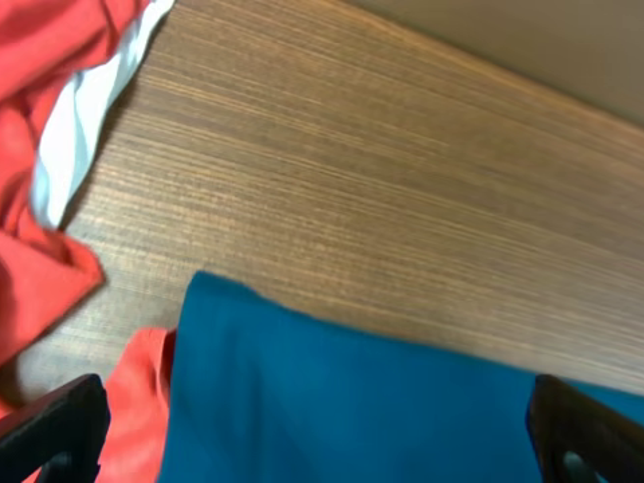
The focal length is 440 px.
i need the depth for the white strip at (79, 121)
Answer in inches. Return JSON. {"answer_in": 8.3}
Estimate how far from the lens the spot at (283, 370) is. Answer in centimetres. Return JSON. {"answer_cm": 21.8}
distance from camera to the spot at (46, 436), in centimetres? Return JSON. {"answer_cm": 7.4}
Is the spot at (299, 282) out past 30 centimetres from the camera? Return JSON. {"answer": false}
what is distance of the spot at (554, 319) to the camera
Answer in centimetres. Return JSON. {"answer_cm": 26.0}
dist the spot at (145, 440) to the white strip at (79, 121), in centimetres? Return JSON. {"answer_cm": 15.2}
